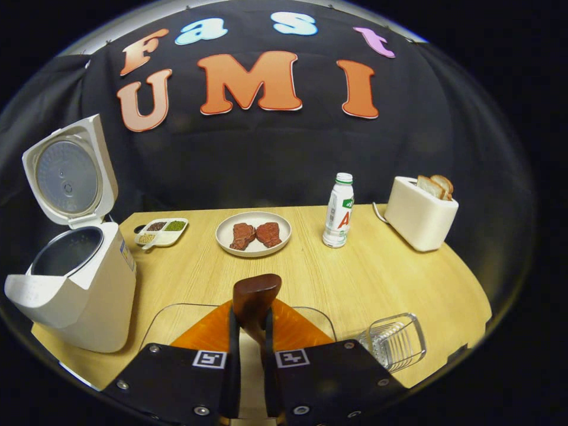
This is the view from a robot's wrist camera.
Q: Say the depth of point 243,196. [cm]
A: 76.6 cm
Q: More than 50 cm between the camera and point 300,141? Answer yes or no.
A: yes
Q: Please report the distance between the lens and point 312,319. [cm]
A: 27.1 cm
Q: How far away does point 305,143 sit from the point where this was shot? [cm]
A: 65.5 cm
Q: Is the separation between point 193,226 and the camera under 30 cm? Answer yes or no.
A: no
